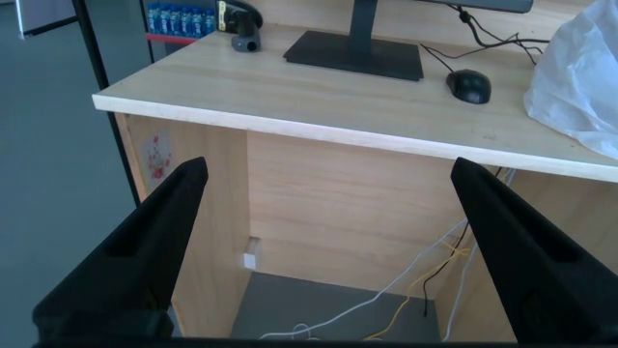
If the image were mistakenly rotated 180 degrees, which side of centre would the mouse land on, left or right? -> left
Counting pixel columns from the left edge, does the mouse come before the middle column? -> no
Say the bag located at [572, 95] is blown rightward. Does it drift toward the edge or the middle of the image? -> the edge
